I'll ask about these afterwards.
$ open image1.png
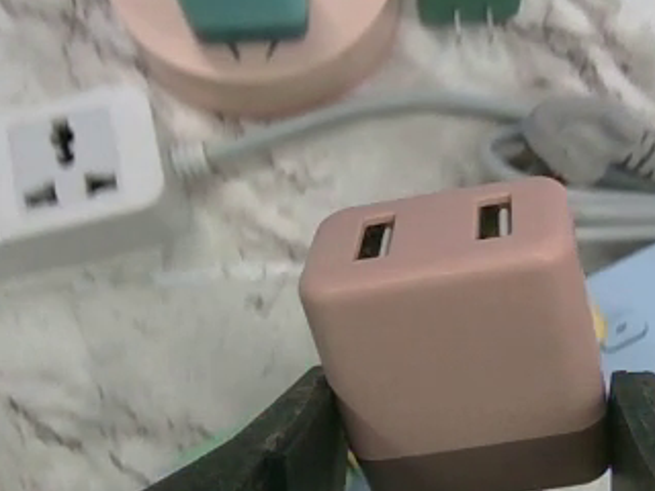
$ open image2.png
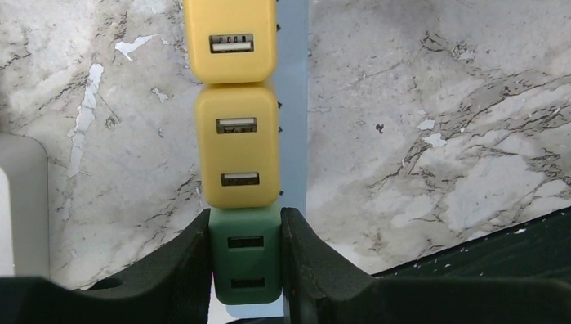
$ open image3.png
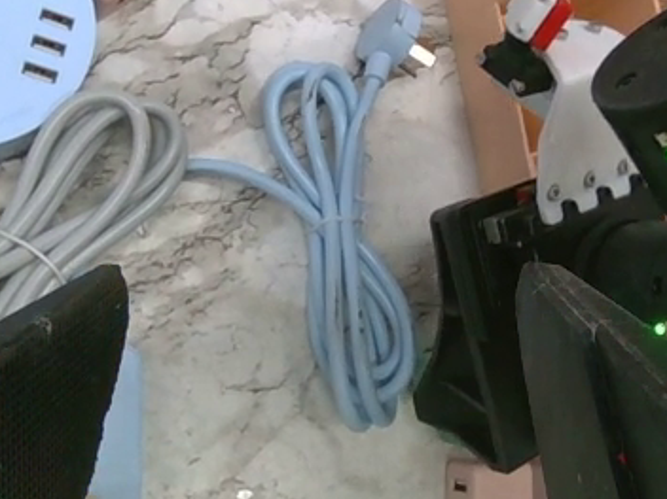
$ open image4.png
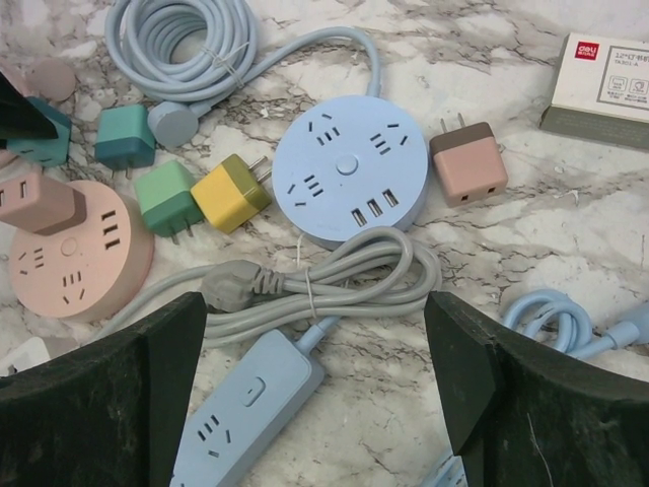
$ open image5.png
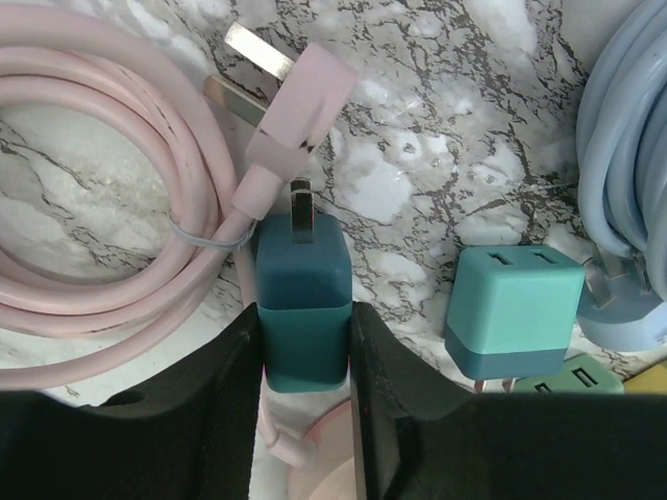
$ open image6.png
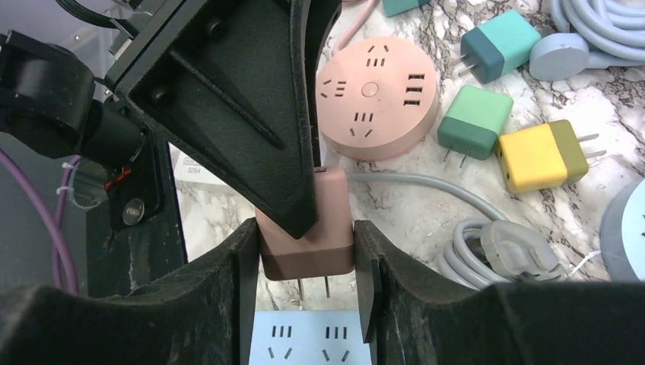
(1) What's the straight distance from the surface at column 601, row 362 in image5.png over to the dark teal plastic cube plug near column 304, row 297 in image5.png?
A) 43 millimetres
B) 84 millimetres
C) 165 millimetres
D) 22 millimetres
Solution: C) 165 millimetres
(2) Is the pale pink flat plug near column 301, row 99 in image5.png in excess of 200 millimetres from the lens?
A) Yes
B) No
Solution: B) No
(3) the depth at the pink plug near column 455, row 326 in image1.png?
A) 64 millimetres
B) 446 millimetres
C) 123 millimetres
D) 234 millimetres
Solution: C) 123 millimetres
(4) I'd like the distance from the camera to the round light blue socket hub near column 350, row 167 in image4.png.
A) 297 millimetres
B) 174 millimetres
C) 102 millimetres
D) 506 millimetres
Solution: A) 297 millimetres
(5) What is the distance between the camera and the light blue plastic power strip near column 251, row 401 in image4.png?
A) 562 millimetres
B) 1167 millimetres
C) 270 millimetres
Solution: C) 270 millimetres
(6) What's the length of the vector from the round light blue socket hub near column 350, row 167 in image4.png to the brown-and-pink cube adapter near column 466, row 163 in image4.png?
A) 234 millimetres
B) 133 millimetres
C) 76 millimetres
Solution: C) 76 millimetres
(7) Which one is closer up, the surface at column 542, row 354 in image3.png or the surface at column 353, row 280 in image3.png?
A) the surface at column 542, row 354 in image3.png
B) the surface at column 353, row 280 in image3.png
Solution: A) the surface at column 542, row 354 in image3.png
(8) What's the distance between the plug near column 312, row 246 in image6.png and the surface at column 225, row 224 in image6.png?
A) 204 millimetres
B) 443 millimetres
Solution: A) 204 millimetres
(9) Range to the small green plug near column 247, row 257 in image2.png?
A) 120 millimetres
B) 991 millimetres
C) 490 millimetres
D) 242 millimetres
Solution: A) 120 millimetres
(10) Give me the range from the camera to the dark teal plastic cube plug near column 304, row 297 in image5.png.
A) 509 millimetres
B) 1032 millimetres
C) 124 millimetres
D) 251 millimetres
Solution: C) 124 millimetres
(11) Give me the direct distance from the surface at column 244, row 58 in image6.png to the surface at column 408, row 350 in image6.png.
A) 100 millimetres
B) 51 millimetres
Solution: A) 100 millimetres
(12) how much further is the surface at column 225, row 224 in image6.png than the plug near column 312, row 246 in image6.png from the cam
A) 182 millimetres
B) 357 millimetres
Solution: A) 182 millimetres
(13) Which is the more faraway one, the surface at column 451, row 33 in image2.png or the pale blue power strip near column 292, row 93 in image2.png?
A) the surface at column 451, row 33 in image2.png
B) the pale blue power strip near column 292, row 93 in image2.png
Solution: A) the surface at column 451, row 33 in image2.png
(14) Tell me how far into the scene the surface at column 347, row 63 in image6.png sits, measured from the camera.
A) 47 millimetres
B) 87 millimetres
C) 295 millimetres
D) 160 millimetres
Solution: C) 295 millimetres
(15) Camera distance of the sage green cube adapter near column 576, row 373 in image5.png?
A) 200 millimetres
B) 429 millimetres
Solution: A) 200 millimetres
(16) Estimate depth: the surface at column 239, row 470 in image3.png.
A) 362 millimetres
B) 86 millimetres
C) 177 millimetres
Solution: A) 362 millimetres
